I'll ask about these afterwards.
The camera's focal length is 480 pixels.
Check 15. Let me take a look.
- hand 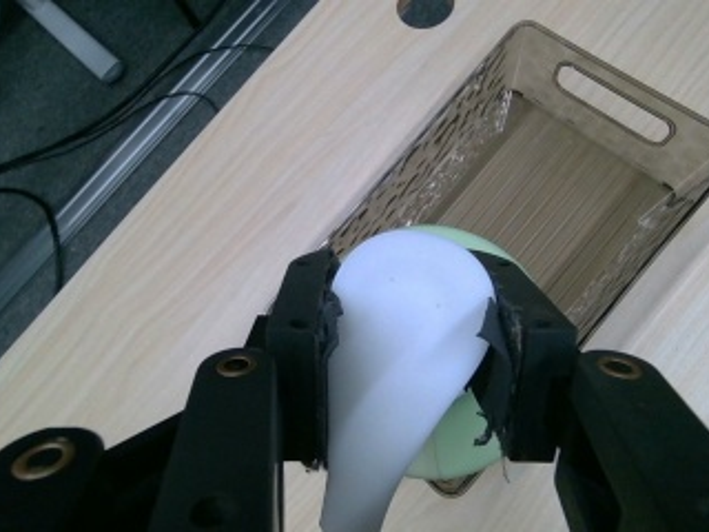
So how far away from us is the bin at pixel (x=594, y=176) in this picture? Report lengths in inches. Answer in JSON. {"result_in": 14}
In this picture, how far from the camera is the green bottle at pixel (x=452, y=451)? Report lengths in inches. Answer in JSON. {"result_in": 5}
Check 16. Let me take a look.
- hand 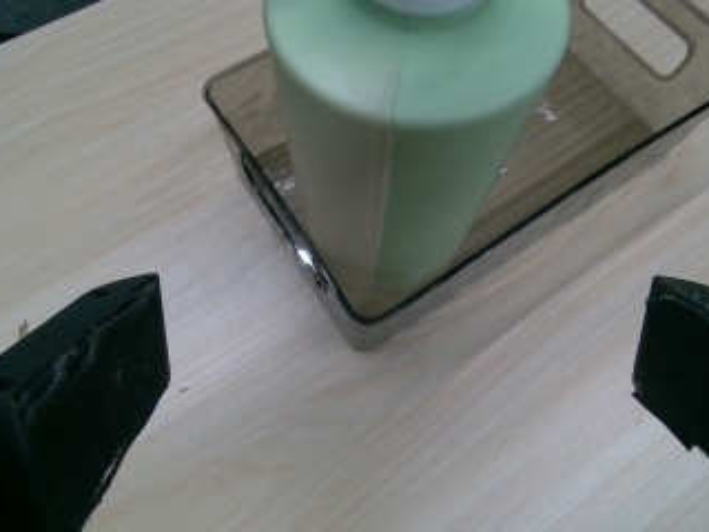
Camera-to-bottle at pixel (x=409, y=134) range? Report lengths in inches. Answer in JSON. {"result_in": 5}
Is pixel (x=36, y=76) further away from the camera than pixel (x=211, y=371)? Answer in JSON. {"result": true}
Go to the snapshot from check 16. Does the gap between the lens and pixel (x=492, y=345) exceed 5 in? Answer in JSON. {"result": true}
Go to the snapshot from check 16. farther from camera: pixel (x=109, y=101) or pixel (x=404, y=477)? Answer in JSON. {"result": "pixel (x=109, y=101)"}
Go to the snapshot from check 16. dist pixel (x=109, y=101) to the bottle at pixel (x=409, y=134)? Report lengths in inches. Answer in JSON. {"result_in": 12}
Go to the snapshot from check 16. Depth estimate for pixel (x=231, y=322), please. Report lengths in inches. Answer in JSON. {"result_in": 11}
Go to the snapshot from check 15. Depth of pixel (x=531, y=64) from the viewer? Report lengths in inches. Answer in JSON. {"result_in": 13}
